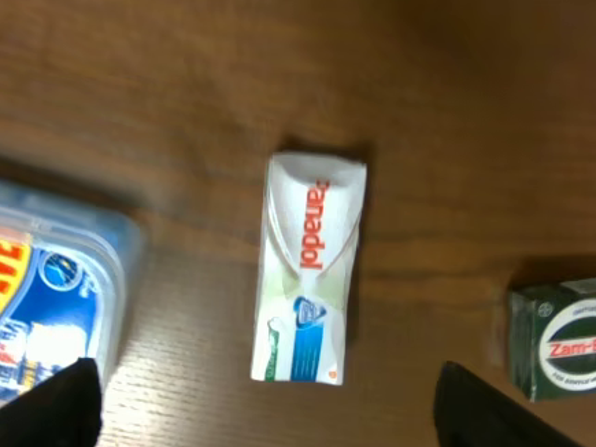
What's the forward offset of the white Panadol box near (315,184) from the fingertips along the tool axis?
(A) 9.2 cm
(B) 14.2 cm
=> B
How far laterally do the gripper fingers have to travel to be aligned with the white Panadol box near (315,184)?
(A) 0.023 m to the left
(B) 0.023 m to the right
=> B
